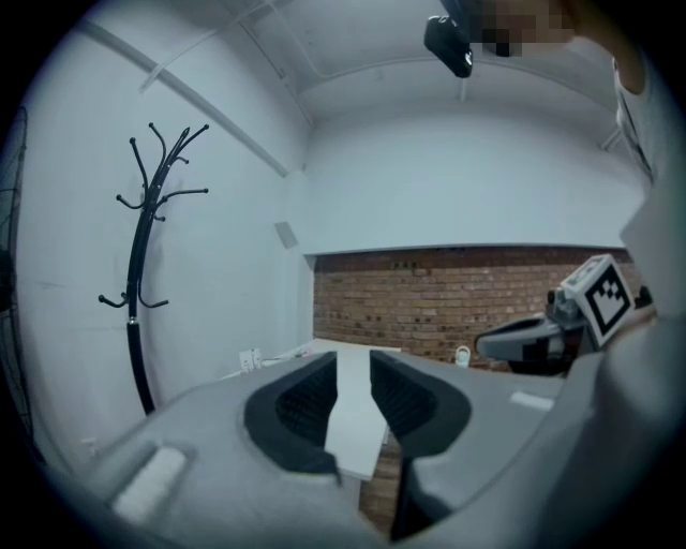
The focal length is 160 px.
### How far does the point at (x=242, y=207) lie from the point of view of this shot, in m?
0.902

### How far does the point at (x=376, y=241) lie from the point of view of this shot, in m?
1.101

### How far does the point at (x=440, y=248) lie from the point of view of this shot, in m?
1.085

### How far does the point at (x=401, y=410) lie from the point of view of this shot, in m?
0.064

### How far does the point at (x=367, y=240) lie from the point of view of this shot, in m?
1.124

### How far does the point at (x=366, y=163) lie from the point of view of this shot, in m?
1.201

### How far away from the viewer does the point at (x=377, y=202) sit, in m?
1.129

